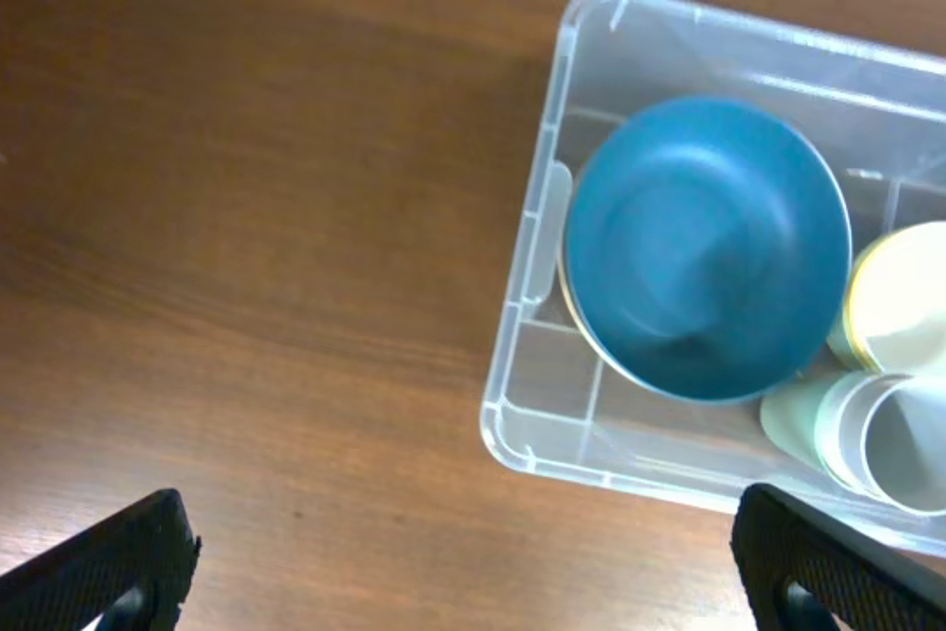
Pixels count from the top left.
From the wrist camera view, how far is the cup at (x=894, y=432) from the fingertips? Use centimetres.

roughly 39.5 centimetres

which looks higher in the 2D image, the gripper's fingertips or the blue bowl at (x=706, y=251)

the blue bowl at (x=706, y=251)

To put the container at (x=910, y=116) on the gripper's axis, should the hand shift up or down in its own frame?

up

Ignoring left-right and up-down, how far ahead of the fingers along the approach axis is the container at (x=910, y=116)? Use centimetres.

roughly 31.5 centimetres

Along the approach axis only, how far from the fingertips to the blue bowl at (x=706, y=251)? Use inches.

roughly 13.2 inches

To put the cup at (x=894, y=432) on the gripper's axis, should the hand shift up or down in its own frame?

down

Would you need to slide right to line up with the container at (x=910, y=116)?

yes

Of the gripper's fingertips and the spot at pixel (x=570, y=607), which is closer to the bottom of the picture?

the spot at pixel (x=570, y=607)

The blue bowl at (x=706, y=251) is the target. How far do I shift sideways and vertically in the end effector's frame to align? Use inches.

7.0 inches to the right / 2.8 inches down

